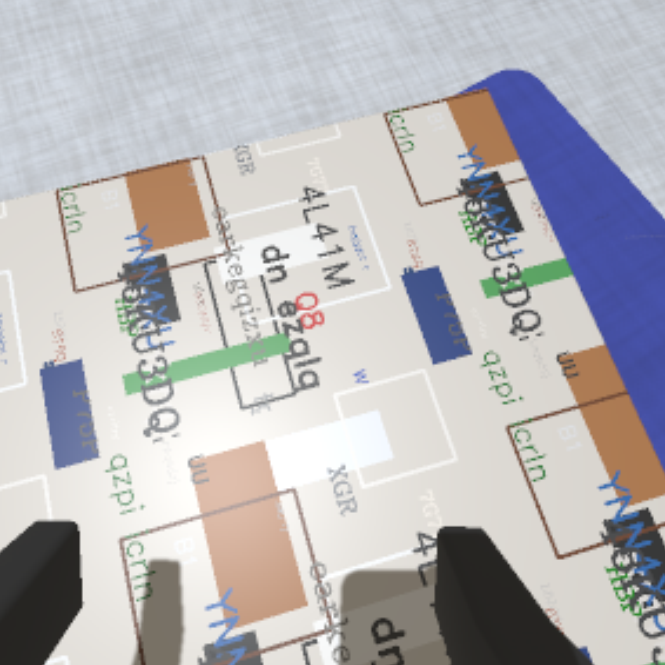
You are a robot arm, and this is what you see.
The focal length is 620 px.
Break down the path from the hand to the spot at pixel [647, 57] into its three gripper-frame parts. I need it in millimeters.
The fingertips will meet the spot at pixel [647, 57] after a gripper-frame move of 183 mm to the right, 154 mm up and 244 mm forward.
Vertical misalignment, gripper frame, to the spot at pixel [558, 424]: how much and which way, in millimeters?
On the wrist cam picture, the spot at pixel [558, 424] is away from where the fingers aim, vertically, by 5 mm up.
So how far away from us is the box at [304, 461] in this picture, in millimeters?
Relative to the camera, the box at [304, 461] sits at a depth of 179 mm.
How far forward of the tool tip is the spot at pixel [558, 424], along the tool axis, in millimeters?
The along-axis distance from the fingertips to the spot at pixel [558, 424] works out to 75 mm.
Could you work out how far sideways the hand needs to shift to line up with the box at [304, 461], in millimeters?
To line the gripper up with the box at [304, 461], it needs to move 7 mm to the right.
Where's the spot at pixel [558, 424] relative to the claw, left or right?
Relative to the gripper, the spot at pixel [558, 424] is on the right.
